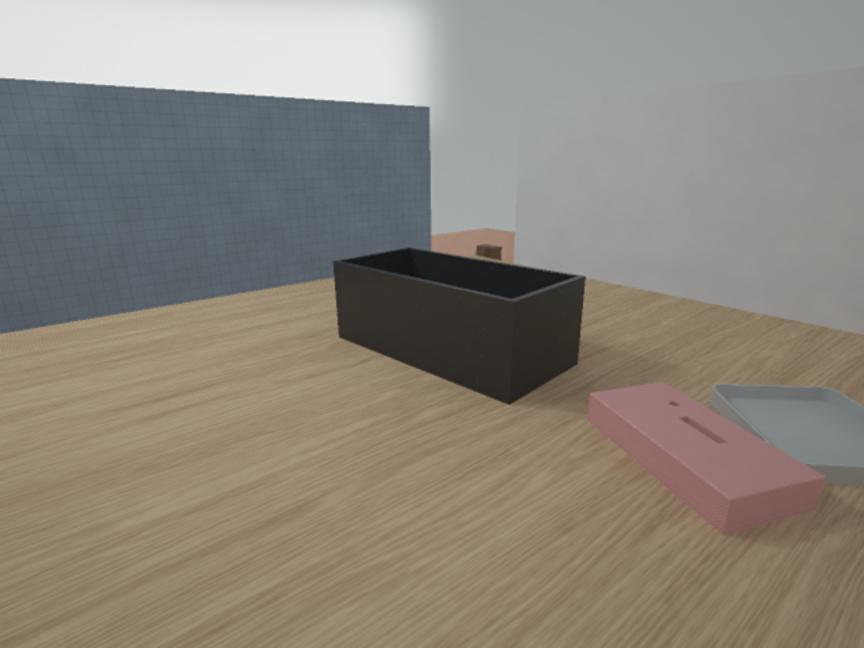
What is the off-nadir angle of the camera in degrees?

71

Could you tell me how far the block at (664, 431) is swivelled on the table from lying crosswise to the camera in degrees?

74

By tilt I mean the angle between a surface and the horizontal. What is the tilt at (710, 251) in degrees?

90

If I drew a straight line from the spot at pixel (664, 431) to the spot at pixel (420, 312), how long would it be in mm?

215

